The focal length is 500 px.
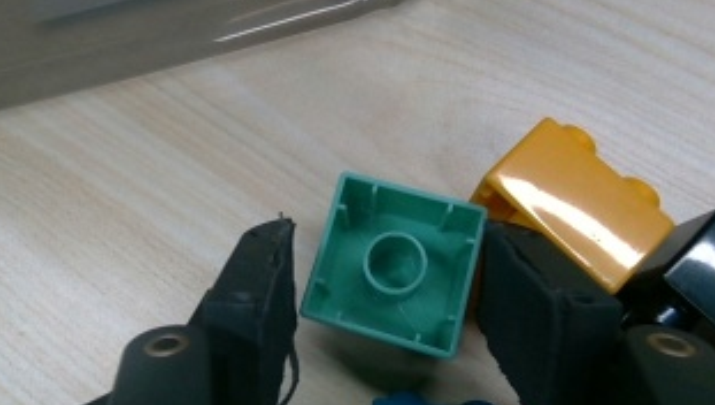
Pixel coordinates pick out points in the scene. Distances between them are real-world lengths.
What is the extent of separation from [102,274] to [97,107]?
0.158 feet

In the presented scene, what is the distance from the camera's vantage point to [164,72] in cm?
14.3

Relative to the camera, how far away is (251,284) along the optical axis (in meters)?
0.075

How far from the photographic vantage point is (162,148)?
0.136 m

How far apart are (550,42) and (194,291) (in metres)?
0.117

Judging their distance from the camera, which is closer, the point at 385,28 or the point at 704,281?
the point at 704,281

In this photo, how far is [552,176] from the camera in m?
0.084

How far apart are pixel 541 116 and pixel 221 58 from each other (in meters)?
0.090

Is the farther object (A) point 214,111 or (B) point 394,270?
(A) point 214,111

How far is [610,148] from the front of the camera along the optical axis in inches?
5.21

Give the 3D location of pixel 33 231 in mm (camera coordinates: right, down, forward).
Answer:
(-87, 8, 130)

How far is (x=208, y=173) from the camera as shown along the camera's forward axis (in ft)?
0.438

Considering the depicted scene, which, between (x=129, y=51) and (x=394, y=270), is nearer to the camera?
(x=394, y=270)

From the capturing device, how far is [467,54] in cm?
14.1

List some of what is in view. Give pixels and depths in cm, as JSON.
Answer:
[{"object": "yellow brick", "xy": [575, 201], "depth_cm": 8.3}, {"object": "teal brick", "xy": [389, 263], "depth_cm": 9.8}]

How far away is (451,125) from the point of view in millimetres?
135

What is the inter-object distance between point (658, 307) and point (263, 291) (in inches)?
2.60

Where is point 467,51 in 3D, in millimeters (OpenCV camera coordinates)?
(31, -42, 142)
